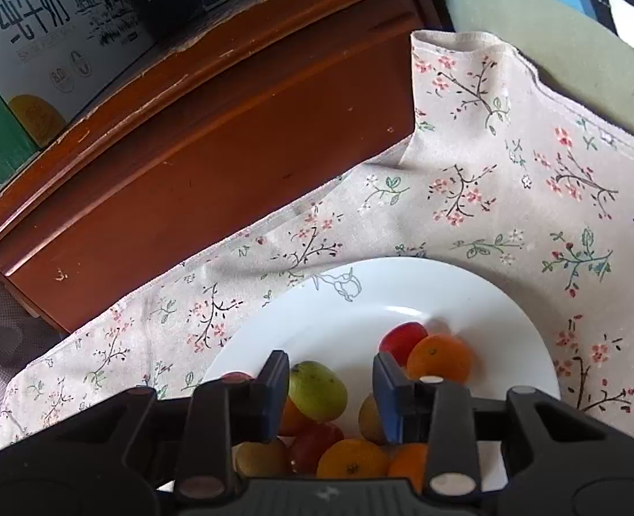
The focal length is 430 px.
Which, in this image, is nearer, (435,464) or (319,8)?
(435,464)

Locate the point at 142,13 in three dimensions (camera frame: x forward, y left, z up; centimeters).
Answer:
(45.0, 22.6, 31.4)

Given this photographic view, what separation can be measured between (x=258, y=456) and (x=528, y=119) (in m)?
0.225

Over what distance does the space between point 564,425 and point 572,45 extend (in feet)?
0.539

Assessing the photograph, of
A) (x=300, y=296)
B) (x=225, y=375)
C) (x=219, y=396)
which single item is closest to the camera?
(x=219, y=396)

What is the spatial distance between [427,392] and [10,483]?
8.9 centimetres

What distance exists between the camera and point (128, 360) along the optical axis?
0.330m

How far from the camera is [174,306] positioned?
33.2 cm

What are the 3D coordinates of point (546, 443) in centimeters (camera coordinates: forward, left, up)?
(6.2, -4.0, -3.3)

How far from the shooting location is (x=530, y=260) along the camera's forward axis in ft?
0.710

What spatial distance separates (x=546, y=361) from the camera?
0.167m

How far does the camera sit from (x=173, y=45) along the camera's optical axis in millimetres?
281

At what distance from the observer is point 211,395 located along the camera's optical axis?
8.8cm

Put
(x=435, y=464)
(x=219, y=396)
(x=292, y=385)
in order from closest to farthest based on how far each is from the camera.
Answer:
(x=435, y=464), (x=219, y=396), (x=292, y=385)

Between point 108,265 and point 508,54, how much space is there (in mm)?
353

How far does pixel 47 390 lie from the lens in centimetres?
36.5

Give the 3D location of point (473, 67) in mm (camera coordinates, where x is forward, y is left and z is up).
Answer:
(221, -91, 112)

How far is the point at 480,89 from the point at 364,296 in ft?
0.486

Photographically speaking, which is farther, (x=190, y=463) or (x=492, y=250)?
(x=492, y=250)

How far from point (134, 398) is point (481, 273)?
196 mm

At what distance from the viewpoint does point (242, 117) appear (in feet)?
0.953

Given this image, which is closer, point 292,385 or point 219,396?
point 219,396

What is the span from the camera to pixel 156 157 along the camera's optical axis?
0.296 metres
